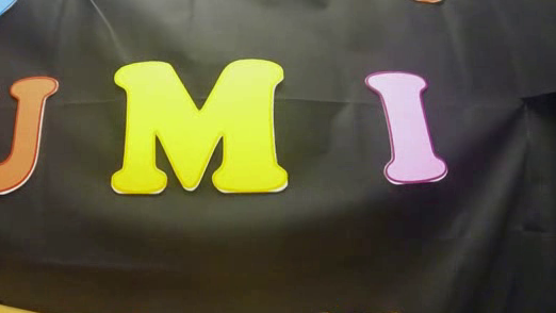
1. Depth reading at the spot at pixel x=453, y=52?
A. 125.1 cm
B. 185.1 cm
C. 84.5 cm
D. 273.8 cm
C
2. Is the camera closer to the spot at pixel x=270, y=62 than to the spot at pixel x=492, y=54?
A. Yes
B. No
A
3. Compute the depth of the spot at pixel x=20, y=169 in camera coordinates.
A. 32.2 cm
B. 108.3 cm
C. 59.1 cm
C
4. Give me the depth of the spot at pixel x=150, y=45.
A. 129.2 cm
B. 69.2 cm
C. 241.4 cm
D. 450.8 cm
B
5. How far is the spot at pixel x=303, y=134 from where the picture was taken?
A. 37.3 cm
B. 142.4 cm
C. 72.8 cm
C
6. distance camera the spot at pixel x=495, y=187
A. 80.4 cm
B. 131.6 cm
A
